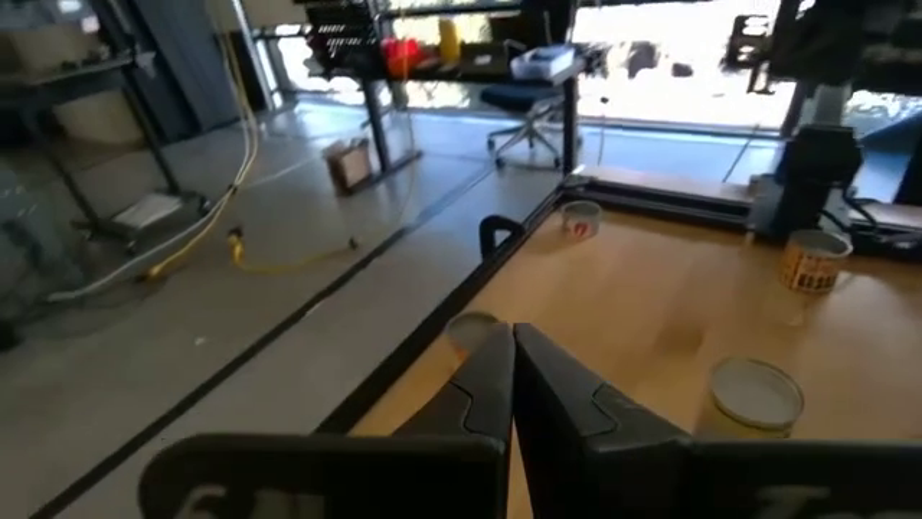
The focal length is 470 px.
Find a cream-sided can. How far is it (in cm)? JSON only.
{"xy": [581, 211], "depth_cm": 76.1}
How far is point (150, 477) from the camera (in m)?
0.036
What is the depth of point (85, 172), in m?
3.910
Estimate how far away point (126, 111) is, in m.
4.153
